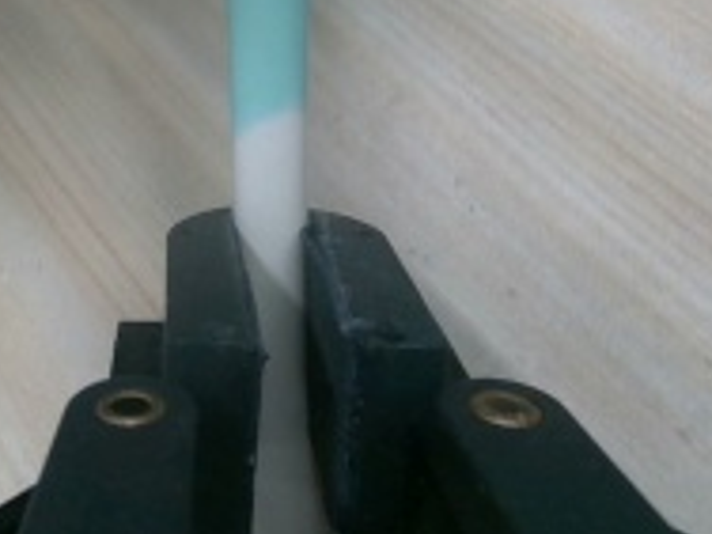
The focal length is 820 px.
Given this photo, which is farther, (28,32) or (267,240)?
(28,32)

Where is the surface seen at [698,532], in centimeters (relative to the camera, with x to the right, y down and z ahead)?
(4.1, 3.2, 11.2)

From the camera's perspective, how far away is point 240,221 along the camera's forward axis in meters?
0.10

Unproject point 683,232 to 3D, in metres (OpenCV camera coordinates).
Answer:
(0.045, -0.005, 0.128)

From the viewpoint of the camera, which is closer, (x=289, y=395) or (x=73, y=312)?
(x=289, y=395)

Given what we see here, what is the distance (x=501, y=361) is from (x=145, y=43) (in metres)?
0.08

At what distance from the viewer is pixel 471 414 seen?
0.07 m

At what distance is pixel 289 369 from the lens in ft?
0.31

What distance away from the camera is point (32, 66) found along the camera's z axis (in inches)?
5.58

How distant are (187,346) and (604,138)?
0.09 metres

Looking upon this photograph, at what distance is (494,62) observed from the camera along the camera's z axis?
0.459 feet

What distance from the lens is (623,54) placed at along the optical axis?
14.0cm

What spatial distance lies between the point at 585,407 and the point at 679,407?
0.01m

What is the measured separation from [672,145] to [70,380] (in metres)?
0.10

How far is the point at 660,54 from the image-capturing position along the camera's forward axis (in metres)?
0.14

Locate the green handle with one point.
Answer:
(267, 17)

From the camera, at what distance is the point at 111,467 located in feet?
0.20

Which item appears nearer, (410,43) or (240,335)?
(240,335)
